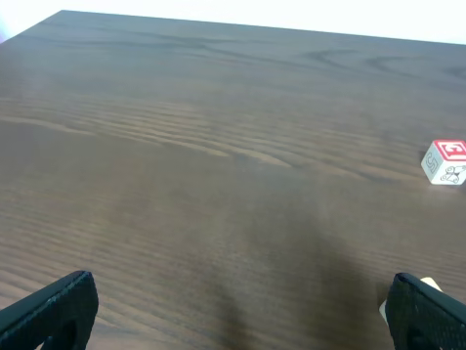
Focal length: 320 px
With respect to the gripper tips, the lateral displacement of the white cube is 7.5 inches to the right.
